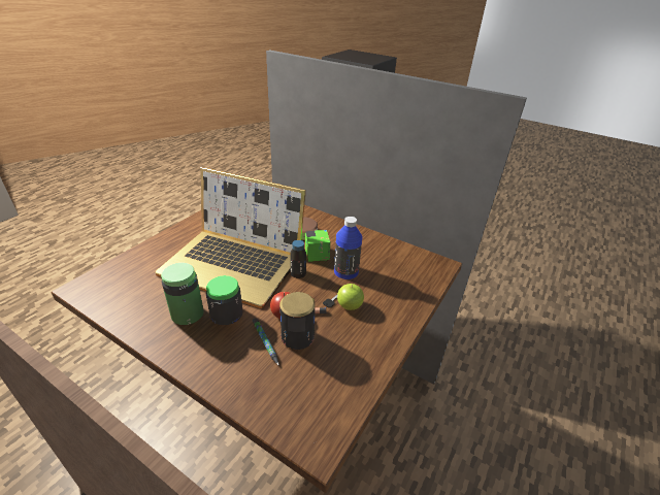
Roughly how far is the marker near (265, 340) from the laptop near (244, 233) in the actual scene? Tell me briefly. roughly 38.6 centimeters
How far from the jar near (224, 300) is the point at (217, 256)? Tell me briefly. It's about 26.3 centimeters.
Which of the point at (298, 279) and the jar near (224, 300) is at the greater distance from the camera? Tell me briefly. the point at (298, 279)
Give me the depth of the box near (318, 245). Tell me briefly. 111.0 centimeters, roughly.
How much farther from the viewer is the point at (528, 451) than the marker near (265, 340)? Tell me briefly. Close to 60.0 centimeters.
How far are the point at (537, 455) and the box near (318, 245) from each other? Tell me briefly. Best guess: 115.8 centimeters.
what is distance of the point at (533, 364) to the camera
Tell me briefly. The point at (533, 364) sits about 180.6 centimeters away.
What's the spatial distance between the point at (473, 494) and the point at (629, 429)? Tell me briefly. It comes to 72.7 centimeters.
